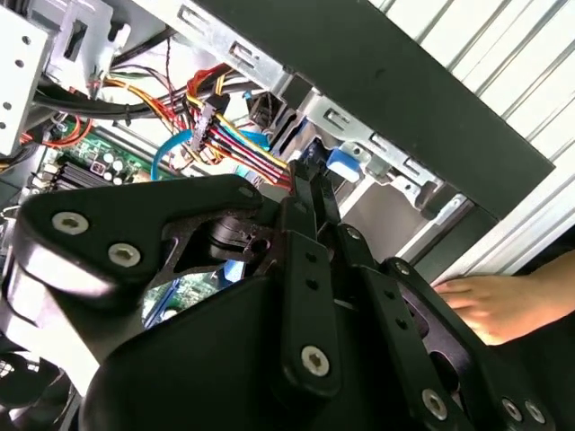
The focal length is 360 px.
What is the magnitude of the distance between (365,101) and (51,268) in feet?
0.417

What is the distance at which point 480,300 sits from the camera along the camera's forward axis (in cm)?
41.5

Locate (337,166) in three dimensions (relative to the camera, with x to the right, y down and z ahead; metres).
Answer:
(0.025, -0.023, 0.176)

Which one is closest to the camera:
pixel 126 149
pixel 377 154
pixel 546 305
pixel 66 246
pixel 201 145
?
pixel 66 246

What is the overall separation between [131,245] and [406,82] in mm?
125

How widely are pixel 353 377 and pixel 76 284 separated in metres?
0.058

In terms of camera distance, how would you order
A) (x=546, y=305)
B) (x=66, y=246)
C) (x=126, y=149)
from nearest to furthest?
1. (x=66, y=246)
2. (x=126, y=149)
3. (x=546, y=305)

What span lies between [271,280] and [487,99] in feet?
1.106

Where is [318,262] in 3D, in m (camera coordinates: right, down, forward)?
(0.008, 0.013, 0.092)

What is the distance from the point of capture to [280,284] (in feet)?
0.277

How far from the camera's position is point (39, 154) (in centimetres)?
31.2

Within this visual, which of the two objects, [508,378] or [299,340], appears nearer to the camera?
[299,340]

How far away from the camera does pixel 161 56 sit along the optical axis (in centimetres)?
28.8

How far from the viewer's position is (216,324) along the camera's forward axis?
0.071 meters

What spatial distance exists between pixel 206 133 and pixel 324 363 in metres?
0.113

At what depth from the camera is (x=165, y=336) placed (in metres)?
0.063

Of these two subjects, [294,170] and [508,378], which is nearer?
[508,378]

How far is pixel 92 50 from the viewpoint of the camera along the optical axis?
23.3 centimetres

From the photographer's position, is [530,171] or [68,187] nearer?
[530,171]

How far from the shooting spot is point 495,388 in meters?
0.084

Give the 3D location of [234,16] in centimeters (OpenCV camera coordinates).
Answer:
(-1.9, -7.2, 13.0)

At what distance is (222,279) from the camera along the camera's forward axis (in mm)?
223

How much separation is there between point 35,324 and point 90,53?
0.221m
